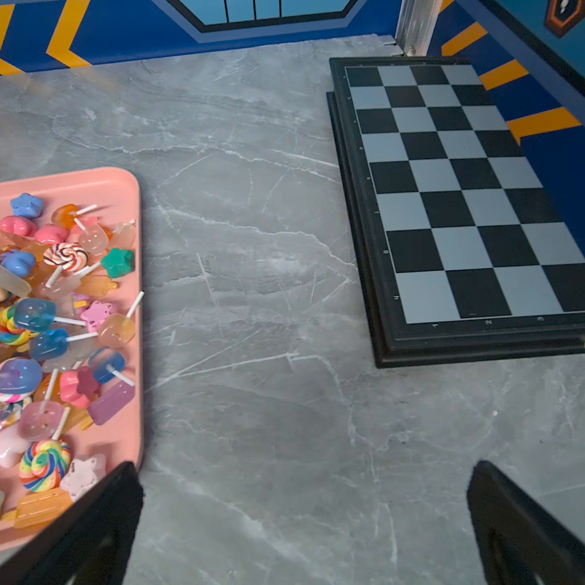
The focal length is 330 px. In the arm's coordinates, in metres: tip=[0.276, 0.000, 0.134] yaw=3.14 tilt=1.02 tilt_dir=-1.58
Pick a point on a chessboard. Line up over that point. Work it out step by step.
Chessboard: at (477, 279)
Where the gripper would land: (302, 496)
Offset right in the image ~ 0.121 m
Offset up in the image ~ 0.122 m
Image right, in the arm's axes = (cos(yaw), sin(yaw)) = (cos(3.14), sin(3.14)) = (-1.000, 0.002)
Image up, in the arm's axes = (-sin(yaw), cos(yaw)) = (-0.002, -1.000)
Move = offset right * image right + offset up * image up = 0.121 * (-1.000, 0.002) + 0.122 * (-0.002, -1.000) = (-0.121, -0.122) m
Target = tip + move = (0.276, 0.000) + (-0.121, -0.122) = (0.155, -0.122) m
Distance to move = sqrt((-0.121)**2 + (-0.122)**2) = 0.172 m
Lined up before the move (within 0.02 m)? 0.172 >= 0.02, so no
